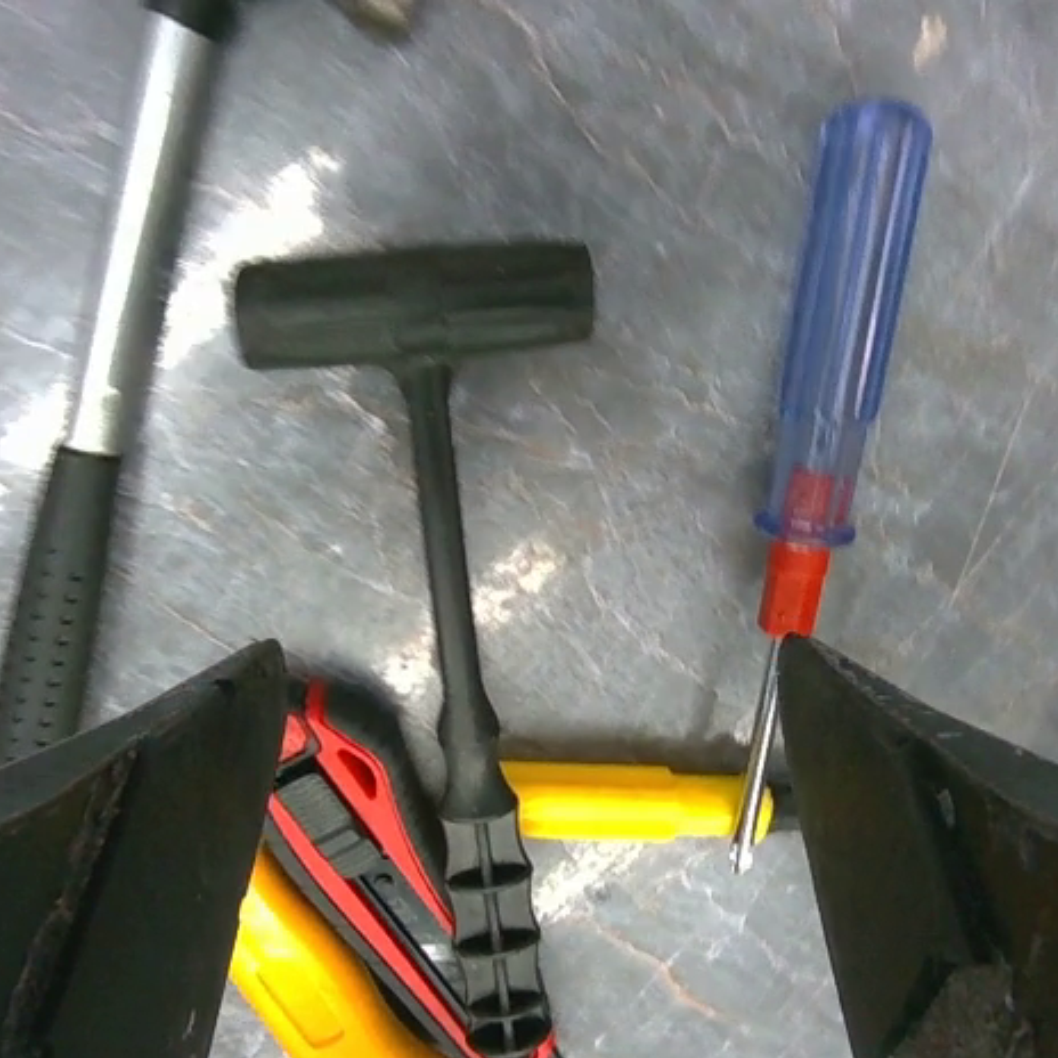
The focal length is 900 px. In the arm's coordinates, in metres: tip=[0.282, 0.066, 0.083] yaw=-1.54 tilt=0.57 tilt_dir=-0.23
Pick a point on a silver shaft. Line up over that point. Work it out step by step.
Silver shaft: at (135, 261)
Where the gripper would land: (485, 538)
Error right in the image ≈ -0.069 m
Error up in the image ≈ 0.065 m
Image right, in the arm's axes = (cos(yaw), sin(yaw)) = (cos(-1.54), sin(-1.54)) = (0.031, -1.000)
Image up, in the arm's axes = (-sin(yaw), cos(yaw)) = (1.000, 0.031)
Move = error right · image right + error up · image up = -0.069 · (0.031, -1.000) + 0.065 · (1.000, 0.031) = (0.063, 0.071) m
Target = tip + move = (0.282, 0.066) + (0.063, 0.071) = (0.345, 0.137) m
Distance to move = √(0.063² + 0.071²) = 0.095 m
Lined up before moving (within 0.02 m)? 0.095 ≥ 0.02, so no
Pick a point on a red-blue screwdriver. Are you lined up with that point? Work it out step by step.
Red-blue screwdriver: at (876, 142)
Where the gripper would land: (485, 538)
Error right in the image ≈ 0.083 m
Error up in the image ≈ 0.087 m
Image right, in the arm's axes = (cos(yaw), sin(yaw)) = (cos(-1.54), sin(-1.54)) = (0.031, -1.000)
Image up, in the arm's axes = (-sin(yaw), cos(yaw)) = (1.000, 0.031)
Move = error right · image right + error up · image up = 0.083 · (0.031, -1.000) + 0.087 · (1.000, 0.031) = (0.090, -0.080) m
Target = tip + move = (0.282, 0.066) + (0.090, -0.080) = (0.372, -0.014) m
Distance to move = √(0.090² + (-0.080)²) = 0.120 m
Lined up (within 0.02 m)? 0.120 ≥ 0.02, so no
